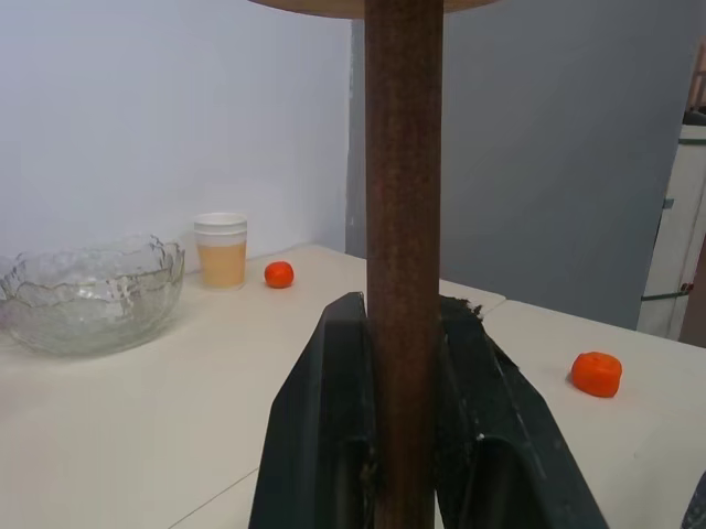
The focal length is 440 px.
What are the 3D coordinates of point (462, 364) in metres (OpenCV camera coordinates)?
(0.016, 0.014, 0.065)

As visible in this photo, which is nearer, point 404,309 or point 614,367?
point 404,309

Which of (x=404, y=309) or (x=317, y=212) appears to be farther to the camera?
(x=317, y=212)

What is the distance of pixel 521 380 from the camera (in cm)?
6.3

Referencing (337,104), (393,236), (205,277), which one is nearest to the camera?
(393,236)

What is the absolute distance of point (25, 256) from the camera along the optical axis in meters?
0.47

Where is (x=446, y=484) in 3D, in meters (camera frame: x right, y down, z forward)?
(0.014, 0.032, 0.064)

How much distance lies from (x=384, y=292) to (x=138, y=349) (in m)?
0.43

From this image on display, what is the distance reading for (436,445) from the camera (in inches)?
2.73

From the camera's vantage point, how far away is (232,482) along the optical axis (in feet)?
0.89

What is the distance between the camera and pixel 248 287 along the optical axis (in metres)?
0.61

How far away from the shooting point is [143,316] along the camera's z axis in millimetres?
424

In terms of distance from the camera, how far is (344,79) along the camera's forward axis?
2.624ft

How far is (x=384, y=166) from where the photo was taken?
0.07 meters

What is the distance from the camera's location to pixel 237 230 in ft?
1.90

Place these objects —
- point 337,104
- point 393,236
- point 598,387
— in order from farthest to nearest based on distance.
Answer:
point 337,104 → point 598,387 → point 393,236

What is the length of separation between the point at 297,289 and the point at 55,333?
290 mm

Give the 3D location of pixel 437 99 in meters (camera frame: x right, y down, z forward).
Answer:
(0.013, -0.025, 0.065)

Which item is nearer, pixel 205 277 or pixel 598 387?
pixel 598 387

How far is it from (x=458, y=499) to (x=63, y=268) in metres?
0.54

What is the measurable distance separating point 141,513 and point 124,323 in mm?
208

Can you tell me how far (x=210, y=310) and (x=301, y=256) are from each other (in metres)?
0.24

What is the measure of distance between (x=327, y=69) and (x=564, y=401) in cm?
64.9
